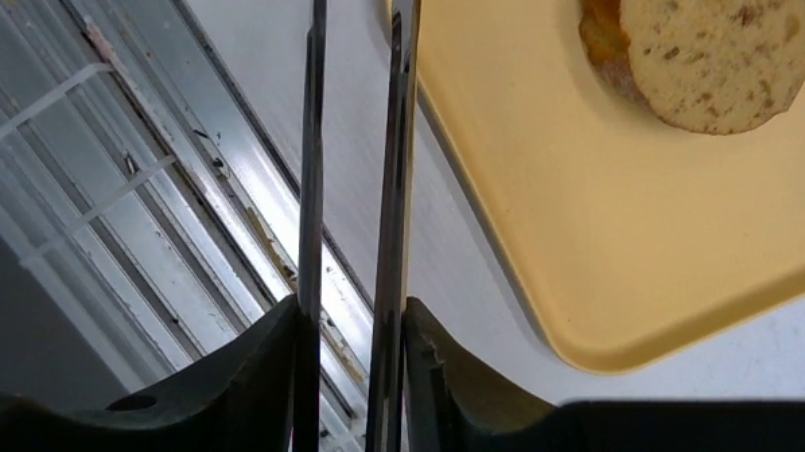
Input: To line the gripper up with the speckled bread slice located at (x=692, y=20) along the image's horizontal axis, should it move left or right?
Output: Right.
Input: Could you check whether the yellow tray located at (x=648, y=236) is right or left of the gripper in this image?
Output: Right.
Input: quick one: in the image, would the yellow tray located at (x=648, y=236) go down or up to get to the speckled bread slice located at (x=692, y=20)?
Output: Up.
